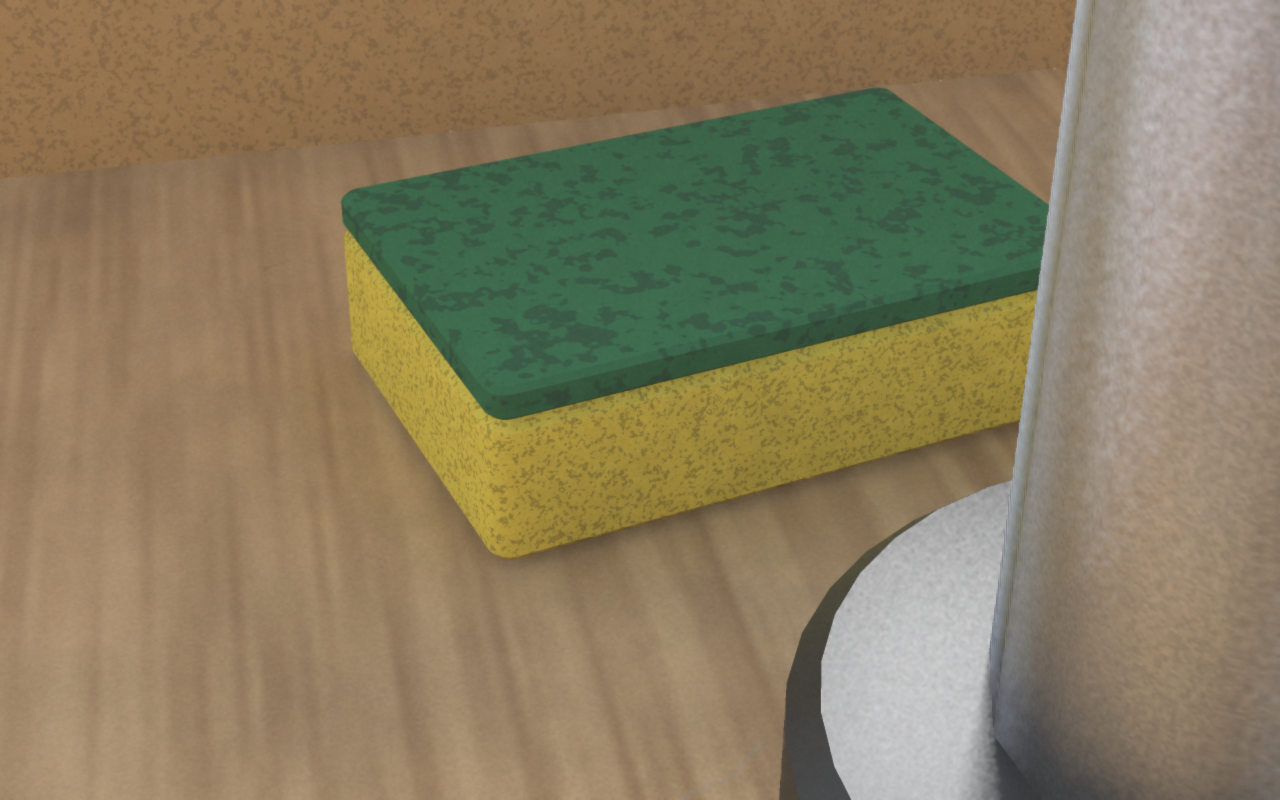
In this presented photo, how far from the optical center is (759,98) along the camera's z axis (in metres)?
0.47

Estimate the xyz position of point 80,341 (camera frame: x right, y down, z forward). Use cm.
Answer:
(-10.3, -1.1, 37.2)

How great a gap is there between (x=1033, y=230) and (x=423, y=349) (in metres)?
0.10

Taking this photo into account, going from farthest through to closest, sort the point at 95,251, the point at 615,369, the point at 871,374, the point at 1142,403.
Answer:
the point at 95,251
the point at 871,374
the point at 615,369
the point at 1142,403

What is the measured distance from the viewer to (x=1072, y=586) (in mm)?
209

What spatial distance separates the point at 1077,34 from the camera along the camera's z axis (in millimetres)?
199

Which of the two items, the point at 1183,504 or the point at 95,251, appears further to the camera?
the point at 95,251

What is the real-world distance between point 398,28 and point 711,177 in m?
0.11

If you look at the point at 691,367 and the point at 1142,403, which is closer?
the point at 1142,403

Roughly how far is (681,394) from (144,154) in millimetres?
172

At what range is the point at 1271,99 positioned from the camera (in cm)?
16.9

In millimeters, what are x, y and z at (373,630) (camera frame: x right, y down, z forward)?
(-40, 34, 303)

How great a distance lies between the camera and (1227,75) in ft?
0.56

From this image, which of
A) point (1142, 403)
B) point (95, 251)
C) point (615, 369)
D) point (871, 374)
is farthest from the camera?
point (95, 251)

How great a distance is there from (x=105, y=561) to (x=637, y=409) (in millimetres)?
87

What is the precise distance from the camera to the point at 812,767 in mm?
232

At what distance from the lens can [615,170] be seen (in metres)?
0.36

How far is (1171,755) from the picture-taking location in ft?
0.68

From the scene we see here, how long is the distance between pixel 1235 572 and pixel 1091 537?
0.02 metres

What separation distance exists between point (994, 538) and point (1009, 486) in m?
0.01

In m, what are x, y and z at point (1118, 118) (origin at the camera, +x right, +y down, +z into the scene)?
(0.044, -0.026, 0.185)

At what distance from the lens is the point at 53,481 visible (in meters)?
0.34
